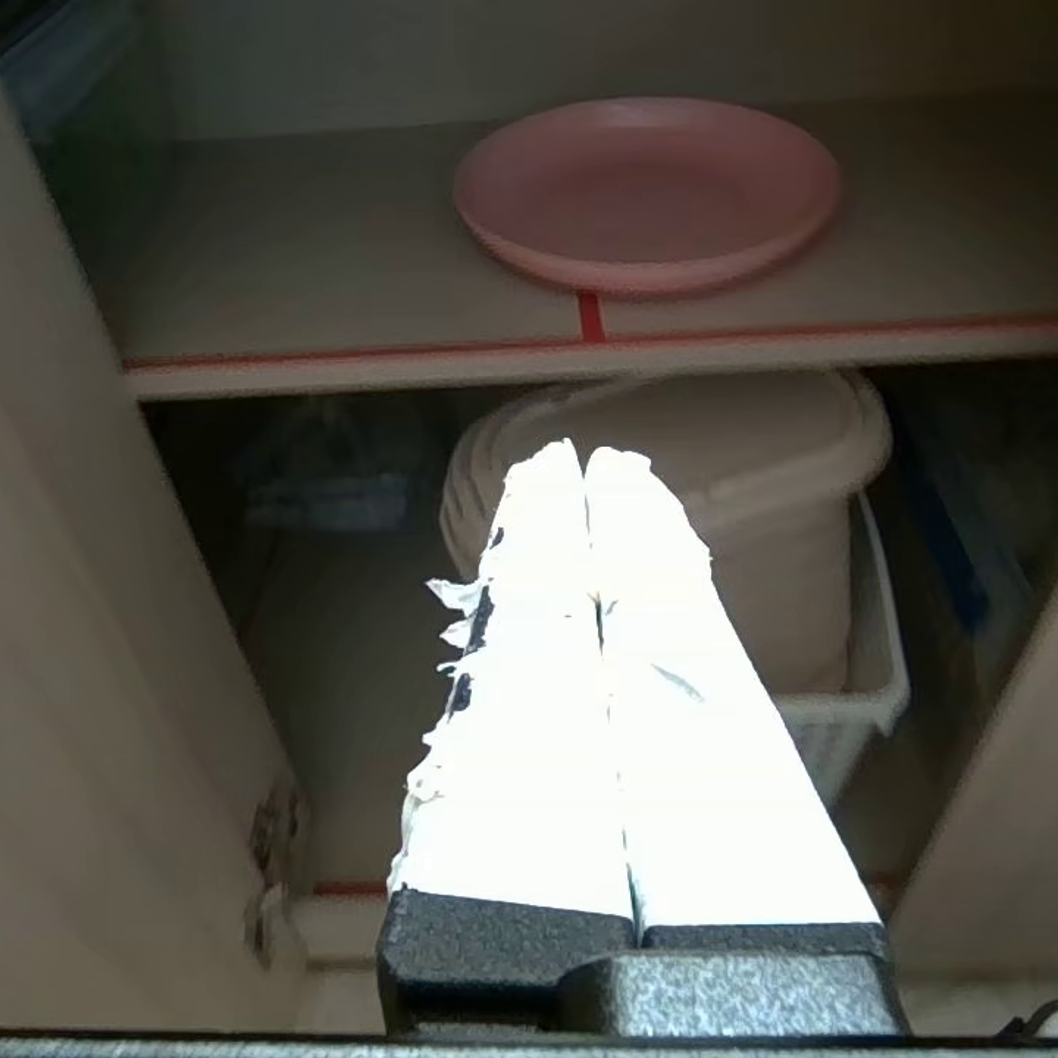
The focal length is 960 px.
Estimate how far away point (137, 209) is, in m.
0.56
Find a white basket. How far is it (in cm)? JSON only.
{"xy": [830, 722], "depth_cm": 55.4}
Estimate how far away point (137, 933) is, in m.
0.44
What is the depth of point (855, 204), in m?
0.50
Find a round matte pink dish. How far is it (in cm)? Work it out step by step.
Position in the image: (635, 196)
Edges: (454, 197), (838, 197)
Apparent size = 838 - 454 = 384 px
Physical size: about 19.4 cm
Depth = focal length * physical size / apparent size = 960 * 19.4 / 384 = 48.5 cm
